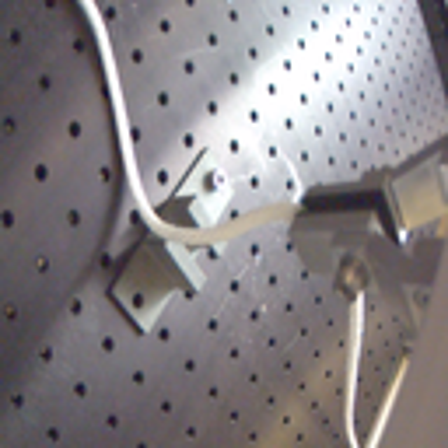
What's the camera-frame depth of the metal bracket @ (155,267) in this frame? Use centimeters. 20.8 cm.
